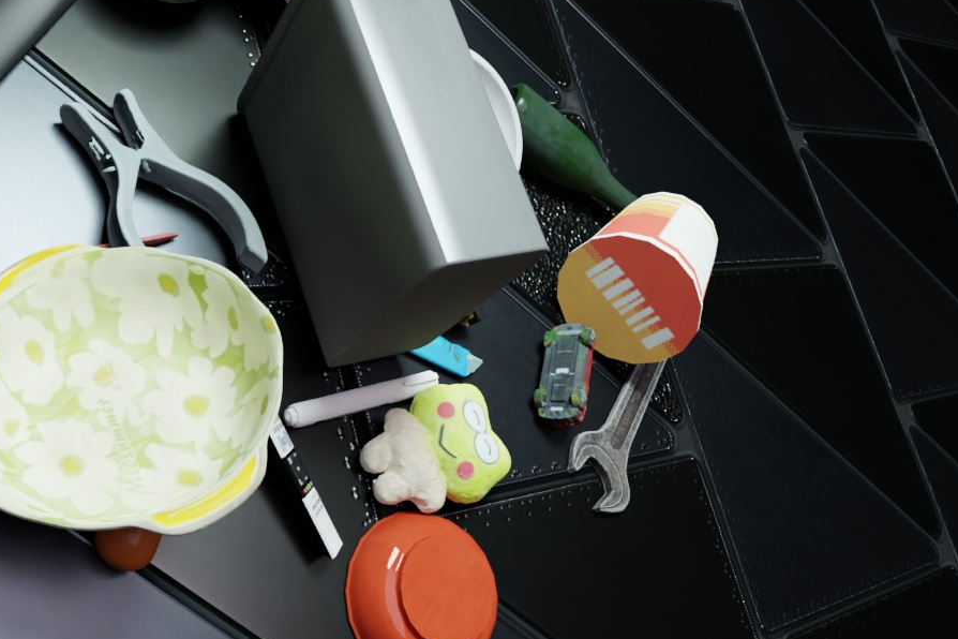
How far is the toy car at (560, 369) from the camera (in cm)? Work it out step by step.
Opposite edges: (570, 323), (556, 426)
True span: about 8.7 cm
Span in pixels = sqrt((570 - 556)^2 + (426 - 323)^2) = 104 px
Focal length: about 980 px
Depth = focal length * true span / span in pixels = 980 * 8.7 / 104 = 82.0 cm
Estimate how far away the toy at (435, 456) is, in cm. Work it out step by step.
Opposite edges: (373, 494), (499, 436)
True span: about 10.2 cm
Span in pixels = sqrt((499 - 373)^2 + (494 - 436)^2) = 139 px
Depth = focal length * true span / span in pixels = 980 * 10.2 / 139 = 71.9 cm
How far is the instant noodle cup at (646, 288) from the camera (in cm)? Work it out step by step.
Opposite edges: (643, 194), (643, 364)
True span: about 15.1 cm
Span in pixels = 364 - 194 = 170 px
Depth = focal length * true span / span in pixels = 980 * 15.1 / 170 = 87.0 cm
